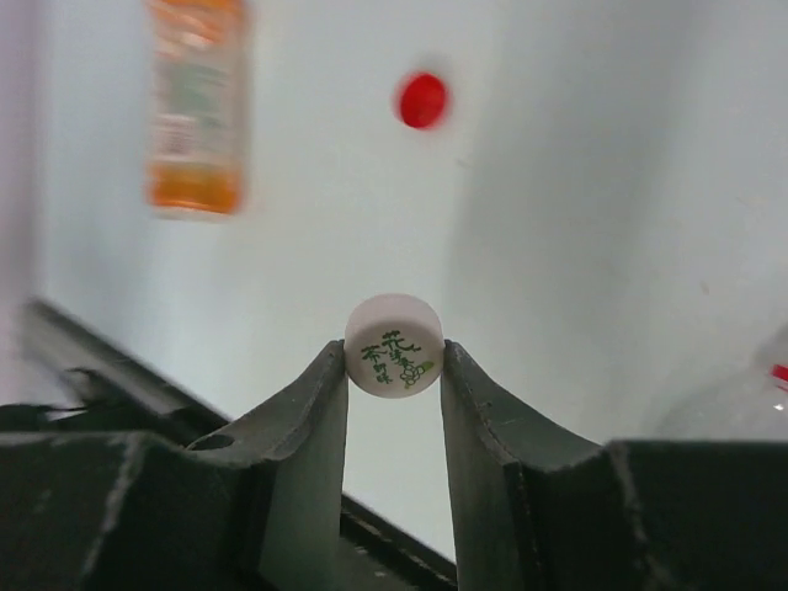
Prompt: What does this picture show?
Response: A black gripper holds a small round whitish object with a green pattern on it above a pale surface with a few blurry items on it.

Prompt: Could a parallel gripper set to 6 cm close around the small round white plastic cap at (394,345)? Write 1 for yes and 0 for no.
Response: 1

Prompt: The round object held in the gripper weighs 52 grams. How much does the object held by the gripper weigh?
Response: It weighs 52 grams.

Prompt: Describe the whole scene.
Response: Two dark gripper fingers reach in from the bottom and pinch a small round pale object with green markings. Behind it is a blurry whitish surface with a clear and orange item at the upper left, a small red round item near the top, and something clear with a bit of red at the right edge. A dark bar-like shape runs diagonally across the lower left.

